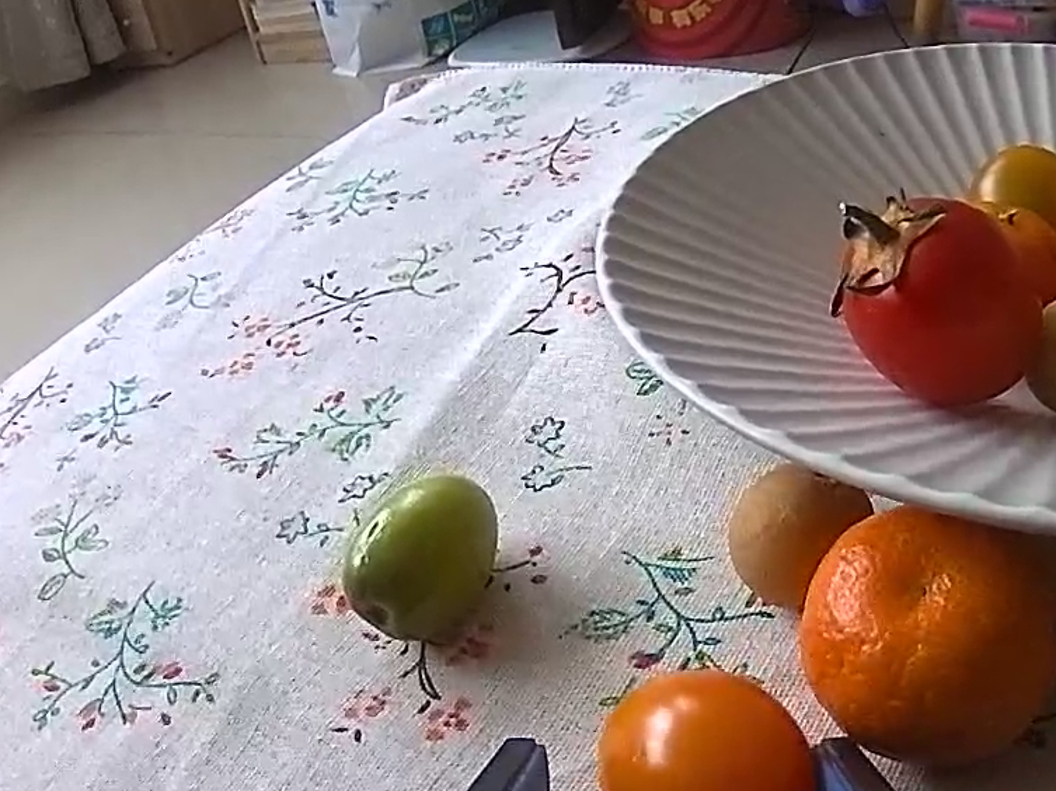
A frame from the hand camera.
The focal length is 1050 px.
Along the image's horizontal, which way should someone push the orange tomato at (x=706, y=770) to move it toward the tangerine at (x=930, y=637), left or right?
Right
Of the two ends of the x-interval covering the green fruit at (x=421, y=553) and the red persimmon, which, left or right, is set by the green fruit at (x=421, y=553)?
Left
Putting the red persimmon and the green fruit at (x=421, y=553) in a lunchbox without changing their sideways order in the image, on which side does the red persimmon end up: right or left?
Right
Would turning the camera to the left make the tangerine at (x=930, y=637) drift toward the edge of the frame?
Yes
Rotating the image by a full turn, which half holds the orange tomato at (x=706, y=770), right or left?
Right
